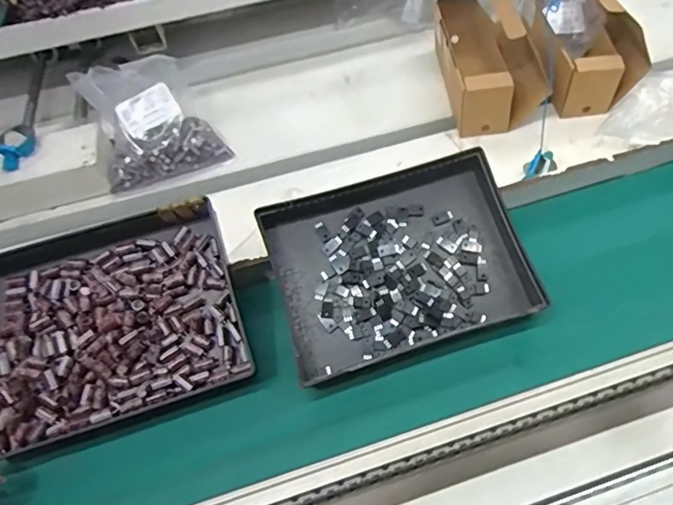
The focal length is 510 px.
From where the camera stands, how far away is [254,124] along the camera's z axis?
0.906 metres

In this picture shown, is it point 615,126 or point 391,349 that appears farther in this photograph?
point 615,126

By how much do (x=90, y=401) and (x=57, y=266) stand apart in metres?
0.130

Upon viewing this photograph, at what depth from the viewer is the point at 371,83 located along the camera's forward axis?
939 mm

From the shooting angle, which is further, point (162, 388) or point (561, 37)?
point (561, 37)

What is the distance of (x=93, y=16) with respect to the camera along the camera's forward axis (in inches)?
33.80

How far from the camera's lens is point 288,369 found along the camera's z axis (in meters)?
0.456

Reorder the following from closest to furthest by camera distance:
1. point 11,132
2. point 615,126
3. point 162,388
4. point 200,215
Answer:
point 162,388 → point 200,215 → point 615,126 → point 11,132

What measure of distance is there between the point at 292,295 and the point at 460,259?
16.2 centimetres

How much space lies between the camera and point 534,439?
0.509 meters

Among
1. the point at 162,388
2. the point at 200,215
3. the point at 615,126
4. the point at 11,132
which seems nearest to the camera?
the point at 162,388

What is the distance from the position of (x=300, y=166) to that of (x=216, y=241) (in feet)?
1.119

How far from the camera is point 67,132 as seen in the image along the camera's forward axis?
82.5 centimetres

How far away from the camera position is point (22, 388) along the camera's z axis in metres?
0.442

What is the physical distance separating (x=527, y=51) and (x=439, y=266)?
1.643 ft

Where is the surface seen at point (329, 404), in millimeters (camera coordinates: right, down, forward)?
(-5, 133, 446)

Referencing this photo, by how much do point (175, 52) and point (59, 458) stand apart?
2.744ft

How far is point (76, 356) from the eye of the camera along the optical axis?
0.450 meters

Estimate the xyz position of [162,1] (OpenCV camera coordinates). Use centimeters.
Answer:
(-28.9, -42.2, 87.0)

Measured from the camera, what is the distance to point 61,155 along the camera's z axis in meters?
0.793

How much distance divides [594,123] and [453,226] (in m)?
0.426

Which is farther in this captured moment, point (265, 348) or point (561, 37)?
point (561, 37)

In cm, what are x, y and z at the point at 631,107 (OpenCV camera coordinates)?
(46.1, -22.6, 75.2)
